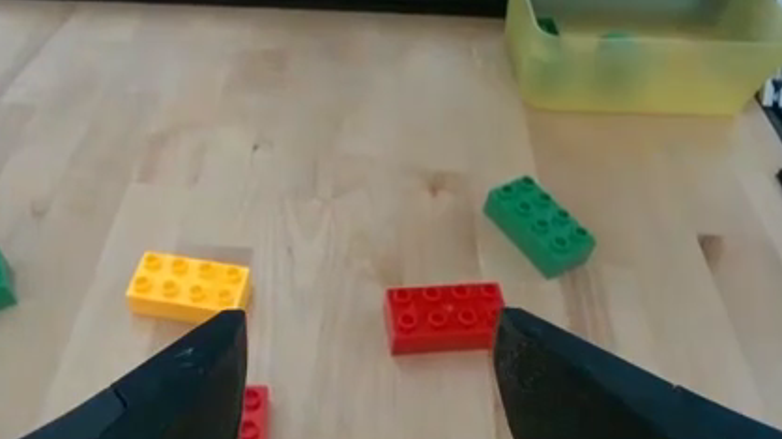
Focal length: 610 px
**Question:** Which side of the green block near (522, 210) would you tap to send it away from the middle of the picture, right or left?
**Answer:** Left

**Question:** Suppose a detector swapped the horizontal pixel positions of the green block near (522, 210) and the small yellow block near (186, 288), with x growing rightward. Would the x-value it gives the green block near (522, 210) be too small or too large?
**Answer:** Too small

